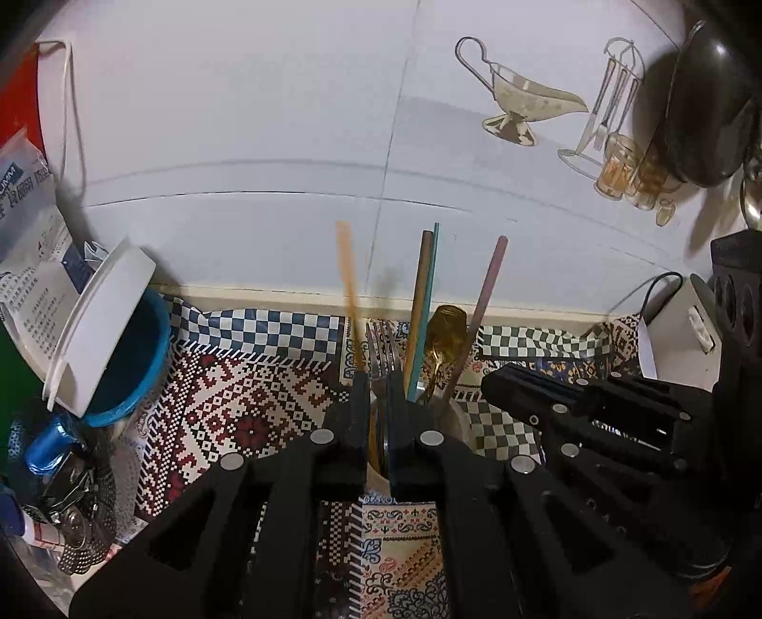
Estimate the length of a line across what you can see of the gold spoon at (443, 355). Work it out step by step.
Physical size: about 2.4 cm
Edge pixels: (424, 353), (457, 357)
Apparent size = sqrt((457 - 424)^2 + (357 - 353)^2) = 33 px
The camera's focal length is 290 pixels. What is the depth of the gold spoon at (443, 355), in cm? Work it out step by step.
Depth = focal length * physical size / apparent size = 290 * 2.4 / 33 = 21.1 cm
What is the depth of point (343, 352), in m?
0.328
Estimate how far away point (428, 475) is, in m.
0.067
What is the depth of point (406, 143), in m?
0.205
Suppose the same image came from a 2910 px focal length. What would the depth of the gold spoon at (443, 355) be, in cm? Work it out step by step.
Depth = focal length * physical size / apparent size = 2910 * 2.4 / 33 = 211.6 cm
